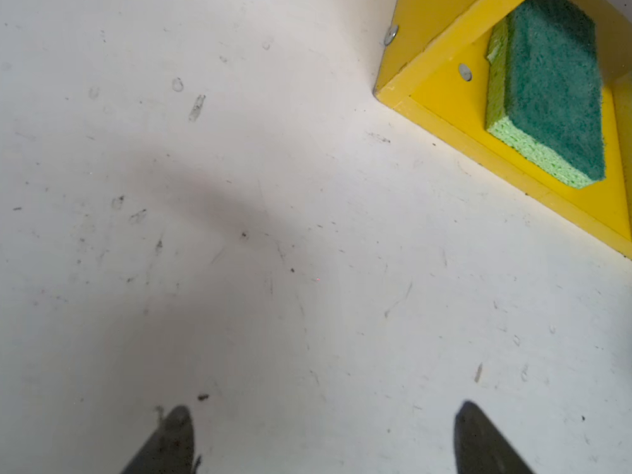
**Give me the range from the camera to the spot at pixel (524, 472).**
3.1 in

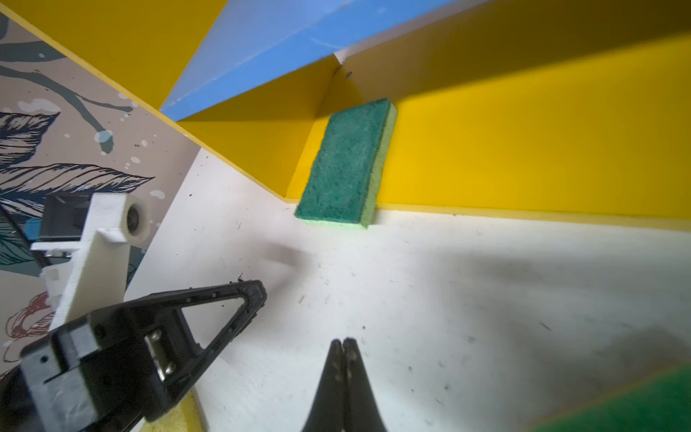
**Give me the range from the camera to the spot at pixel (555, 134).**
5.9 in

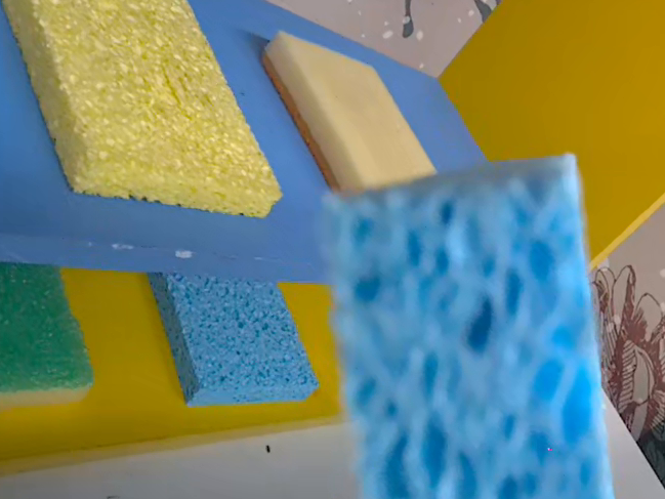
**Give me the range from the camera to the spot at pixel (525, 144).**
19.7 in

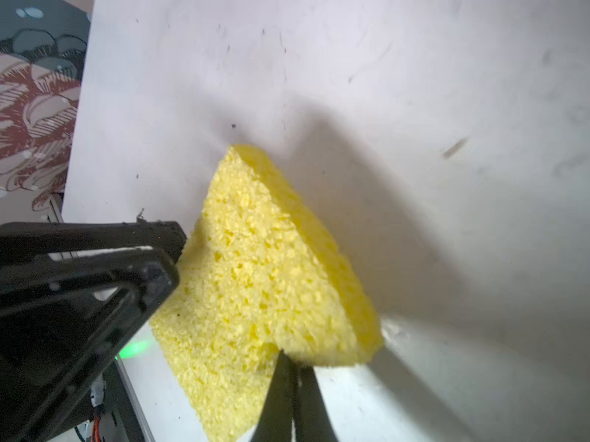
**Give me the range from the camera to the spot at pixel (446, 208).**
3.4 in

